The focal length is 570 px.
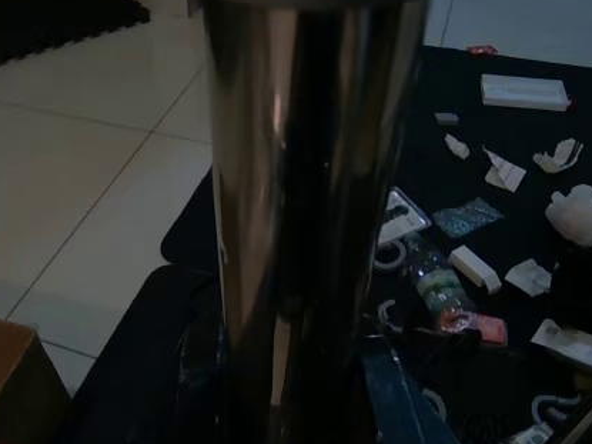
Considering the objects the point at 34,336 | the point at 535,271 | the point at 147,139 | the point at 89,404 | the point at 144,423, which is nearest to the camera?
the point at 144,423

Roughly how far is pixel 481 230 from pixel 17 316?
79.8 centimetres

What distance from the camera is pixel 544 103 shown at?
4.312 feet

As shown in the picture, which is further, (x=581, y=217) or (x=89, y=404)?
(x=581, y=217)

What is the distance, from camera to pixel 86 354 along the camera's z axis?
82.4cm

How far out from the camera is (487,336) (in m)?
0.866

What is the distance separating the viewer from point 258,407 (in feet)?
0.248

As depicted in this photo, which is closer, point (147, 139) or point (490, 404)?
point (490, 404)

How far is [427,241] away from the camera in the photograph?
99.1cm

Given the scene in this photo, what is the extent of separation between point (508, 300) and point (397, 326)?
0.624 feet

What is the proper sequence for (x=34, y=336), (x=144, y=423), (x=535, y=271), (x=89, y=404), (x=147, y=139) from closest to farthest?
(x=144, y=423) < (x=34, y=336) < (x=89, y=404) < (x=535, y=271) < (x=147, y=139)

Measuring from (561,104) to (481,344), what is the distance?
68.9 cm

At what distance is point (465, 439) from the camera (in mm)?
749

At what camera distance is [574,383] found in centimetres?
82.1

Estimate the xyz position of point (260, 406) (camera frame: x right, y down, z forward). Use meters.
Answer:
(-0.005, 0.025, 0.075)

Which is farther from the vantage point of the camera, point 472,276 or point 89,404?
point 472,276

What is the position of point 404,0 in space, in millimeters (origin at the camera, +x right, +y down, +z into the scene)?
(12, -25, 68)

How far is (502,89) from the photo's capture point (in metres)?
1.350

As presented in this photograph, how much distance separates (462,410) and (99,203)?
72.4 centimetres

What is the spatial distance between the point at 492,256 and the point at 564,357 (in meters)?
0.223

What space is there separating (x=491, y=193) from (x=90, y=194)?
2.497ft

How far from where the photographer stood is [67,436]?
73.0cm

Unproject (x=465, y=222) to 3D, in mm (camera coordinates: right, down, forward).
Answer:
(298, 3, 1046)
